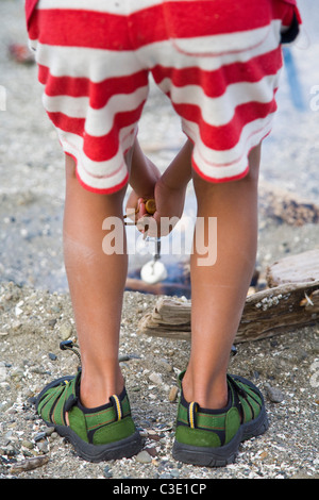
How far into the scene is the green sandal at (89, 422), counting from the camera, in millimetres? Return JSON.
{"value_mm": 1048}
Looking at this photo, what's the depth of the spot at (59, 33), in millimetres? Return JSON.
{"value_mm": 884}
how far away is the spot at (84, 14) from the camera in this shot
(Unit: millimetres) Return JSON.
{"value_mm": 869}
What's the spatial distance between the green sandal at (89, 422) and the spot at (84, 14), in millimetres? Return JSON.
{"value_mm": 482}
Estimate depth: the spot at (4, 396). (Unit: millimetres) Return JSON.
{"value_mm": 1220}
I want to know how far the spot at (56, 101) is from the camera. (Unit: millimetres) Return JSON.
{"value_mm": 927}
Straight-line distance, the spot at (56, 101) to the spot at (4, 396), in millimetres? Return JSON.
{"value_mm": 481}
